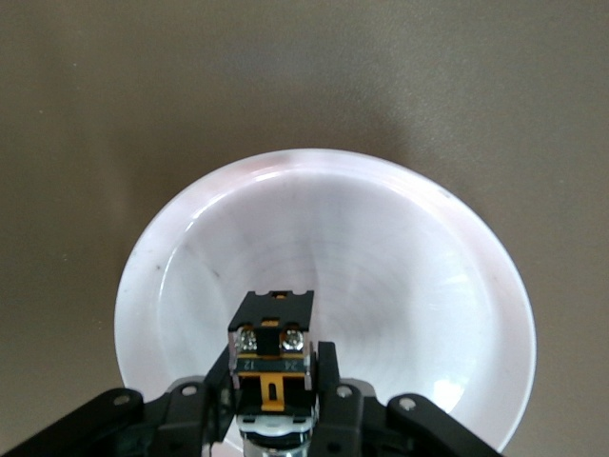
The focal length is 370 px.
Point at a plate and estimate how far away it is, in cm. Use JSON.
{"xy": [423, 307], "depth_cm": 16.6}
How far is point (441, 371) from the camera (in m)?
0.17
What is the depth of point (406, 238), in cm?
15.8
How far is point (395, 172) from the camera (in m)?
0.14
